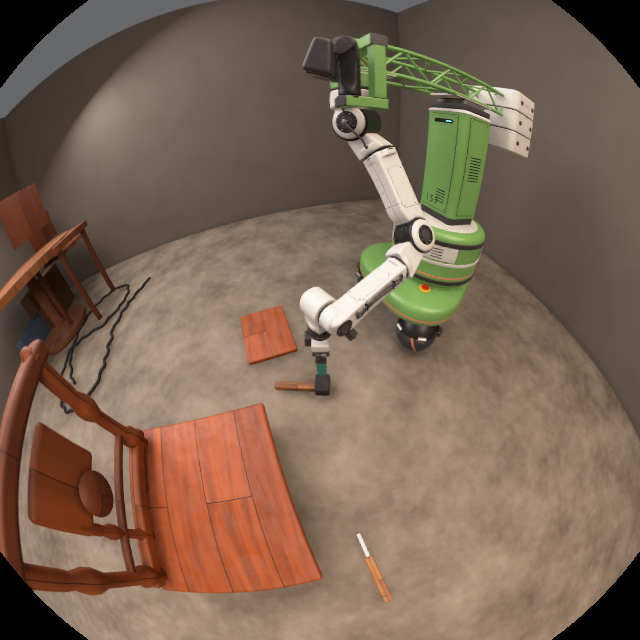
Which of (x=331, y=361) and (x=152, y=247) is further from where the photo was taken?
(x=152, y=247)

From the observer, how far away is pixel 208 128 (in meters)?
1.426

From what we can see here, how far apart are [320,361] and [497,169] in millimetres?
1826

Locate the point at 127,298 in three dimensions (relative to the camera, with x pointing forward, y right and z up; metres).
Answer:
(1.395, -1.468, 0.164)

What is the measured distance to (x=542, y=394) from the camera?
72.9 cm

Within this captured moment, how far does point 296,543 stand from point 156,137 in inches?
105.55

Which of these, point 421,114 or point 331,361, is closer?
point 331,361

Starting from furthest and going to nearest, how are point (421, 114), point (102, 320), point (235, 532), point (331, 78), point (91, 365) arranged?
point (421, 114) → point (102, 320) → point (91, 365) → point (235, 532) → point (331, 78)

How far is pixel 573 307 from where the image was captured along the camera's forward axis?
89.2 centimetres

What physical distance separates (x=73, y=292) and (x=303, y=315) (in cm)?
272.9

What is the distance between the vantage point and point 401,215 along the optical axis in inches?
22.03

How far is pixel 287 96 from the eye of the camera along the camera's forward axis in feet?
4.694

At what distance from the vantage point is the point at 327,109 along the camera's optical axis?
1.610 m

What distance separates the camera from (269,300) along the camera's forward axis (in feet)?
4.130

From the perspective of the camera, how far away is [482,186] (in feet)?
4.390

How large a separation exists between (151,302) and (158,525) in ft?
4.463

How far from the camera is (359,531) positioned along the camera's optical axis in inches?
20.06

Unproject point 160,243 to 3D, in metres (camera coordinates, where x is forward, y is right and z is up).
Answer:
(1.972, -1.634, 0.784)

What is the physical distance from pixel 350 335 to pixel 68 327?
2126mm

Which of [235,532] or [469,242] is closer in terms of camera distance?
[235,532]

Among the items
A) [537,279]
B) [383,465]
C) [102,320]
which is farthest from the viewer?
[102,320]

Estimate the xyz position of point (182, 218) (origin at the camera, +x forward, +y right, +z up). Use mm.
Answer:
(1908, -1341, 990)

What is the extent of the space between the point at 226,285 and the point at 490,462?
1.607 metres
